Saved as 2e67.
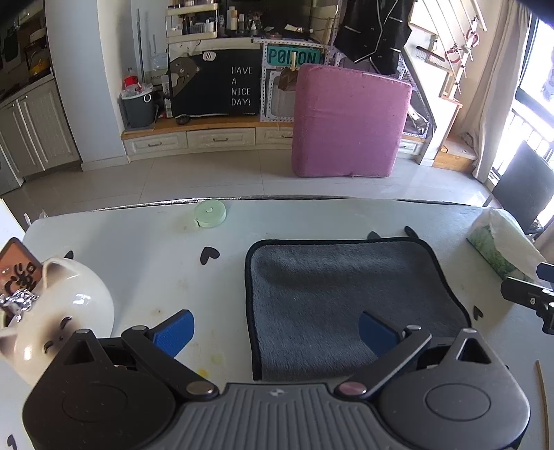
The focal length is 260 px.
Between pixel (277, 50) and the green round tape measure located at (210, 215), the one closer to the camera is the green round tape measure located at (210, 215).
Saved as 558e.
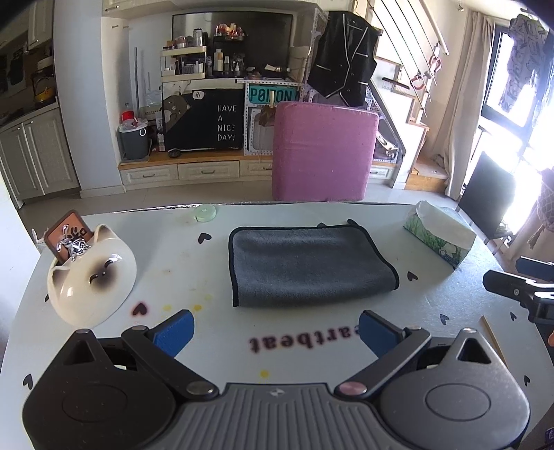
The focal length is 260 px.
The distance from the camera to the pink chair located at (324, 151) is 1.7 meters.
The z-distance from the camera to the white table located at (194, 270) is 0.5 meters.
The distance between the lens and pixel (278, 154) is 1.7 meters.
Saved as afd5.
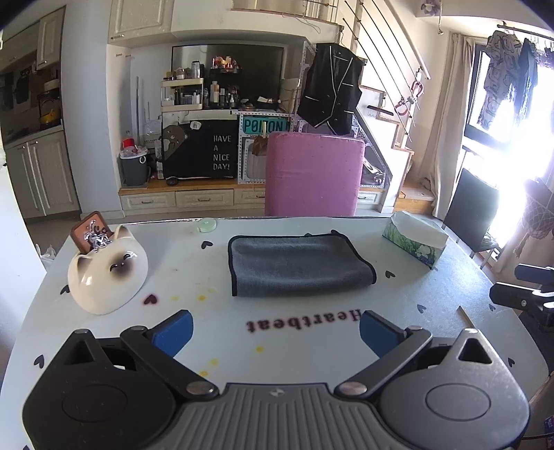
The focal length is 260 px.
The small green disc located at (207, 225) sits 0.6 meters from the camera.
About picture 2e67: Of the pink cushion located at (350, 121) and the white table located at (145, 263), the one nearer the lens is the white table.
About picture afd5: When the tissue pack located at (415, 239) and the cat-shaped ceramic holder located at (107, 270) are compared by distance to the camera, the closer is the cat-shaped ceramic holder.
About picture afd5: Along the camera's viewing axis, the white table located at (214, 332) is 0.4 meters out.
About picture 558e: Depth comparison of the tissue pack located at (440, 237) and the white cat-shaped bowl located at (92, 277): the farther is the tissue pack.
